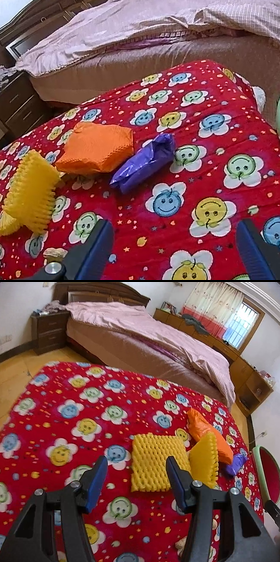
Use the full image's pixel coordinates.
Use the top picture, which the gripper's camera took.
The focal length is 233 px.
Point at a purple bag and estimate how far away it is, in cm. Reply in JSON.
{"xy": [144, 161], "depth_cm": 22.1}
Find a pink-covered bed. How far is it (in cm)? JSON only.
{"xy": [173, 25], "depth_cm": 80.8}
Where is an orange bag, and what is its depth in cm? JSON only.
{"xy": [97, 148], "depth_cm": 24.4}
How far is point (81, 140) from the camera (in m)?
0.266
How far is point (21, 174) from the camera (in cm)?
21.1
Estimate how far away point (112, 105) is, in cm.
36.9
